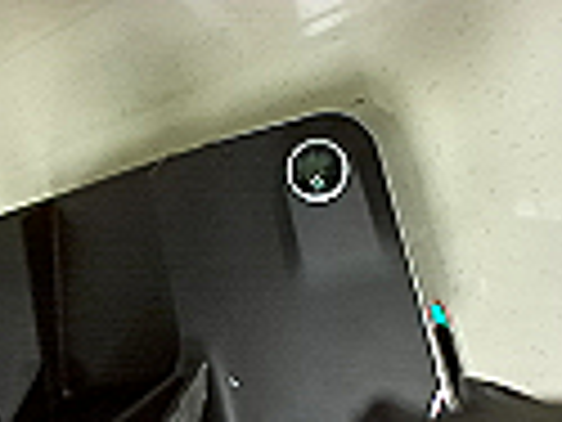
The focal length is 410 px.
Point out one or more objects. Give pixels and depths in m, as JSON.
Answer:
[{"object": "pale speckled floor", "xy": [501, 145], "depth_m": 0.560}, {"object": "round ringed fitting", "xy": [316, 172], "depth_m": 0.348}]

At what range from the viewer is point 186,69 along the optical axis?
699mm

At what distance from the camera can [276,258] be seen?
14.52 inches

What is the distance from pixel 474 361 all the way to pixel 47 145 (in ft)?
2.796

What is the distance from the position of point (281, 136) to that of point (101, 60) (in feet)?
1.821

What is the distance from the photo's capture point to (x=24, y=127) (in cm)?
82.2

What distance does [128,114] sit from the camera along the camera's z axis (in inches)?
29.19

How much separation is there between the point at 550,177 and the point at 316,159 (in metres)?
0.381

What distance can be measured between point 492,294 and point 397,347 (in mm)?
311

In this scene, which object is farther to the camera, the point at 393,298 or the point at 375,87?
the point at 375,87

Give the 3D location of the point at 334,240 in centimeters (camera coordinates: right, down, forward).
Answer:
(4.6, 2.5, 35.2)

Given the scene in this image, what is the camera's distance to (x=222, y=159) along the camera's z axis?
0.387 meters

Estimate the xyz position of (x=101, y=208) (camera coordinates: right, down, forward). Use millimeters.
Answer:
(-220, -3, 491)

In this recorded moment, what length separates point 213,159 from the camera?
39.0 centimetres

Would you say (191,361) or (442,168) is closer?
(191,361)

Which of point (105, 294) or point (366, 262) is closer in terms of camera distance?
point (366, 262)

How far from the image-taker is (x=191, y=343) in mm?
390

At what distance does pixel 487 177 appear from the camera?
1.859 feet
